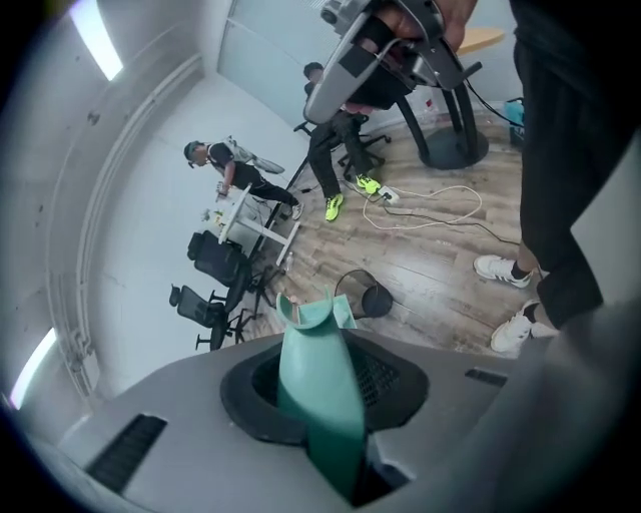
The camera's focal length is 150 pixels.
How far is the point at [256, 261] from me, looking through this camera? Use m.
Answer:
The depth is 2.594 m.
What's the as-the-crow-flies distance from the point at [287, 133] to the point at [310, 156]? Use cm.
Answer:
About 194.9 cm, straight-line.
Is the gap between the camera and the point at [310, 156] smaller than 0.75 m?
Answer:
no
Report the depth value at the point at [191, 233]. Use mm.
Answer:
Close to 2108 mm.
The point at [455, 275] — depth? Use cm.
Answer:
The depth is 61.9 cm.
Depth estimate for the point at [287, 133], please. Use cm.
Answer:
Its depth is about 242.4 cm.
